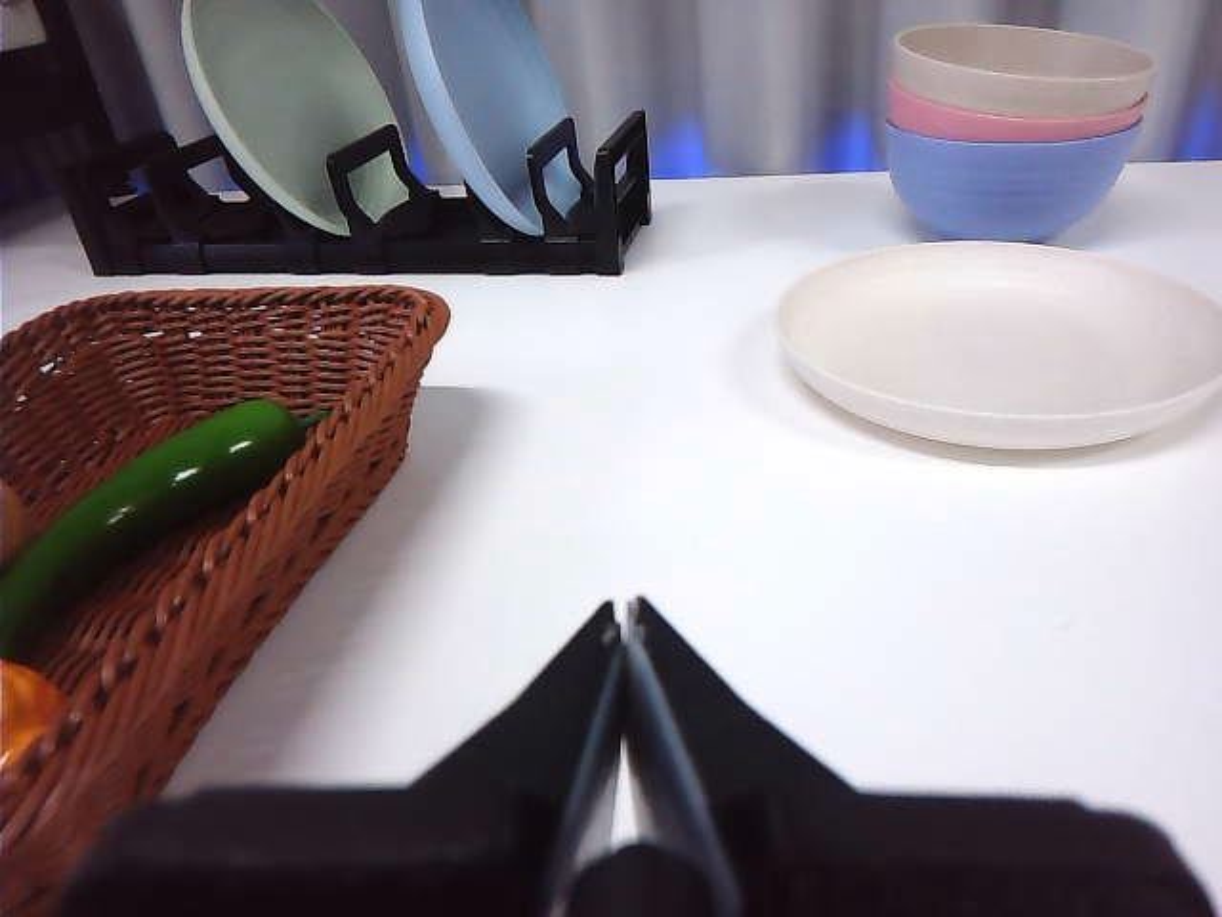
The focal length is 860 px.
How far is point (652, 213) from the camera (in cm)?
69.0
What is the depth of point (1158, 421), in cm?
34.0
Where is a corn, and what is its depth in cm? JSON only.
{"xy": [20, 711], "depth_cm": 22.5}
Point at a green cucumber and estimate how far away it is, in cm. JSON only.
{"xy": [144, 497], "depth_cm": 31.1}
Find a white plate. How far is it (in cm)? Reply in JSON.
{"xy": [1003, 341], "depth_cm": 43.8}
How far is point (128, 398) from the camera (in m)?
0.410
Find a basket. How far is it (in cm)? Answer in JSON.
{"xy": [268, 497], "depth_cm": 26.0}
